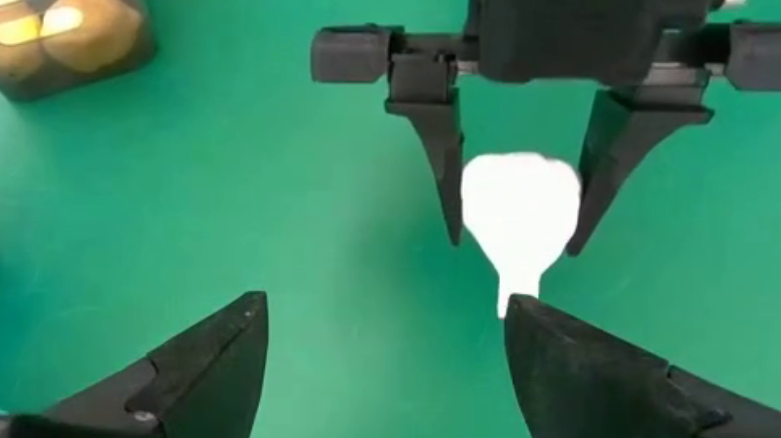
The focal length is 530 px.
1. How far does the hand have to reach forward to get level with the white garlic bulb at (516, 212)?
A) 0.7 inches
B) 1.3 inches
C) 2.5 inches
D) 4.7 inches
D)
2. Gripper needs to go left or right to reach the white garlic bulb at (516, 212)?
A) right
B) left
A)
